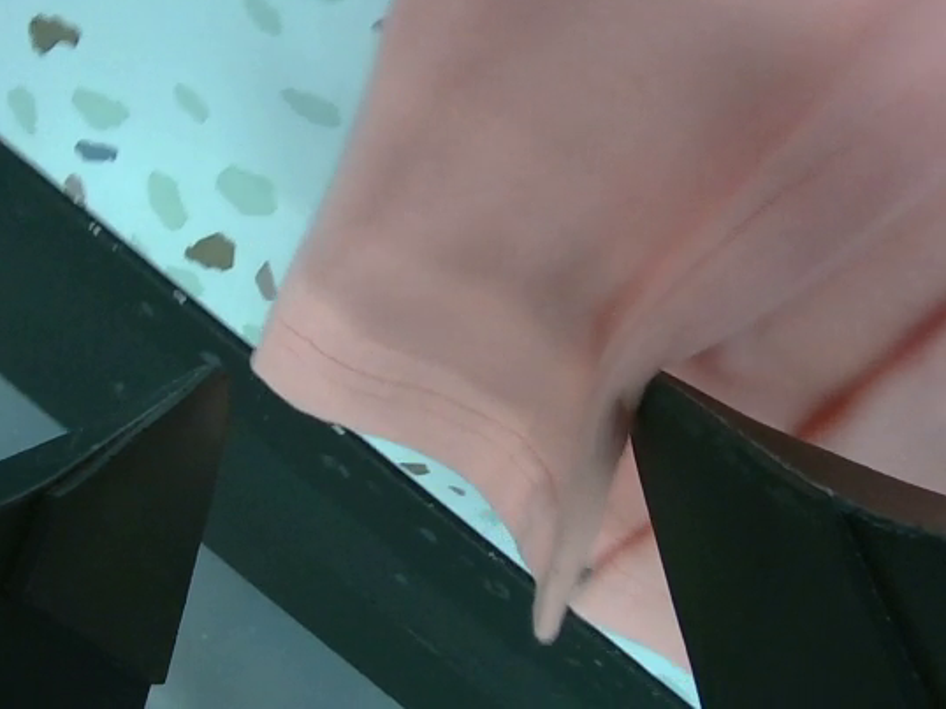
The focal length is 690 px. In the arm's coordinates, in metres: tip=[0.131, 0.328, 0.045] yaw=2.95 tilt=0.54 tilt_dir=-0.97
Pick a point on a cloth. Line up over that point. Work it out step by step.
Cloth: at (667, 132)
Spot straight below the gripper: (477, 309)
Offset right in the image ≈ 0.038 m
Offset up in the image ≈ 0.050 m
Image right, in the arm's axes = (cos(yaw), sin(yaw)) = (cos(2.95), sin(2.95)) = (-0.982, 0.190)
Image up, in the arm's axes = (-sin(yaw), cos(yaw)) = (-0.190, -0.982)
Move = offset right × image right + offset up × image up = 0.038 × (-0.982, 0.190) + 0.050 × (-0.190, -0.982) = (-0.047, -0.042) m
New position = tip + move = (0.131, 0.328) + (-0.047, -0.042) = (0.084, 0.286) m
Length of the move = √((-0.047)² + (-0.042)²) = 0.063 m
Lined up before moving (within 0.02 m)? 0.063 ≥ 0.02, so no
